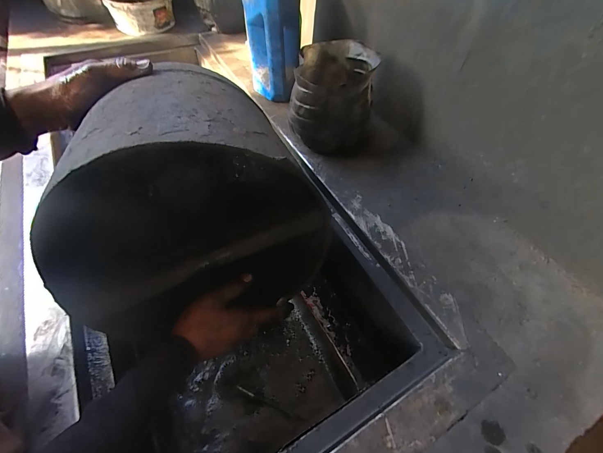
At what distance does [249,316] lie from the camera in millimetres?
386

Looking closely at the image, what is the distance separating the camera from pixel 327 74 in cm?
60.7

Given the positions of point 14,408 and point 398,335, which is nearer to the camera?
point 14,408

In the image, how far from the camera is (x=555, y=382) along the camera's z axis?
364 mm

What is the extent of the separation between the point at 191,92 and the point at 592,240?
0.571 metres

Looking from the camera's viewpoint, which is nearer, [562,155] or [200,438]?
[562,155]

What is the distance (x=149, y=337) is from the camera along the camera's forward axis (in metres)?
0.336

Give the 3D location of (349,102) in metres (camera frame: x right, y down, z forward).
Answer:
(0.087, -0.227, 0.522)

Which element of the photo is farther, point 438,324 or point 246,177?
point 246,177

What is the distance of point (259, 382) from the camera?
0.506 m

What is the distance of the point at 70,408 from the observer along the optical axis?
0.332 m

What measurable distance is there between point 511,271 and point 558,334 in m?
0.099

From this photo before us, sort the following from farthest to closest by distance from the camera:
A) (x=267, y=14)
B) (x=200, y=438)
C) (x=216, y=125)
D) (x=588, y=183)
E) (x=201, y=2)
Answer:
1. (x=201, y=2)
2. (x=267, y=14)
3. (x=200, y=438)
4. (x=588, y=183)
5. (x=216, y=125)

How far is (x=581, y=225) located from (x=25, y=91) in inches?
29.36

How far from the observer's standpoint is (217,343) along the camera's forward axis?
358 millimetres

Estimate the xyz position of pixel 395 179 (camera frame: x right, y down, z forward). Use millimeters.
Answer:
(190, -94, 577)

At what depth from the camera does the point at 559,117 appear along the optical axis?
0.396 meters

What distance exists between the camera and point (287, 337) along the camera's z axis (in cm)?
55.5

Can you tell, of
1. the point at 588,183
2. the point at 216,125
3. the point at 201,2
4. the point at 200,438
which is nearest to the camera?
the point at 216,125

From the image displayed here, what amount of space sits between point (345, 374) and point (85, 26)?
4.176 ft

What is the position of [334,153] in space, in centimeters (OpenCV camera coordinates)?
(7.0, -15.3, 60.1)

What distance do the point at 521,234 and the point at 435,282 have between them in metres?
0.190

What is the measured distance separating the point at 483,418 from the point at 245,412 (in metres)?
0.348
